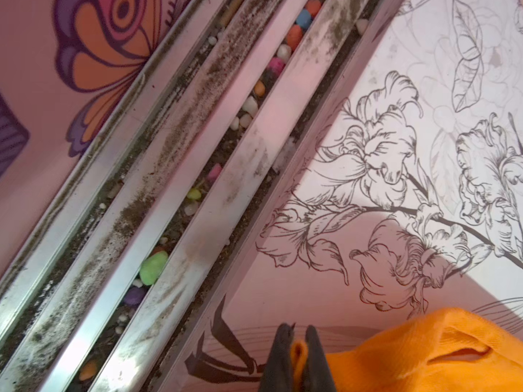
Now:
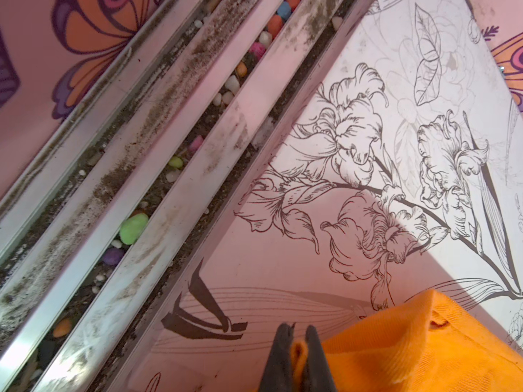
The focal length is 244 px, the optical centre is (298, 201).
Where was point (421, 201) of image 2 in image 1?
[461, 218]
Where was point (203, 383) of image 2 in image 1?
out of view
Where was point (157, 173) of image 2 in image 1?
[177, 205]
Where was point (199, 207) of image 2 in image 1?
[220, 240]
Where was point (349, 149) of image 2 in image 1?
[379, 169]
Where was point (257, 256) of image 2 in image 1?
[282, 292]
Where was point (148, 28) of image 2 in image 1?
[160, 52]
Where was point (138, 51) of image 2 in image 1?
[152, 77]
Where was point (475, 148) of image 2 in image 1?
[522, 153]
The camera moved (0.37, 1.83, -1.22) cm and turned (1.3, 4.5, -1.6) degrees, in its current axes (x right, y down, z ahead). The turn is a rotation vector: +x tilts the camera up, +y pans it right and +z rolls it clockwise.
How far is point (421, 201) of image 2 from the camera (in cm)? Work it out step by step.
Same point in image 1: (461, 218)
Lens distortion: small
With the camera's turn undone = (461, 218) rotated by (-1.3, -4.5, 1.6) degrees = (434, 227)
Disparity in y = 227 - 201 = 26 px
Pixels from centre = 227 - 201 = 26 px
Depth = (focal length × move down - pixels from centre × move ahead) / disparity = (244 × 1.83 - 26 × (-1.22)) / 26 = (446.52 - (-31.72)) / 26 = 478.24 / 26 = 18.4 cm
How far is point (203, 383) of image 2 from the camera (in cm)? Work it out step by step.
Same point in image 1: out of view, so can't triangulate
Depth ≈ 13.1 cm
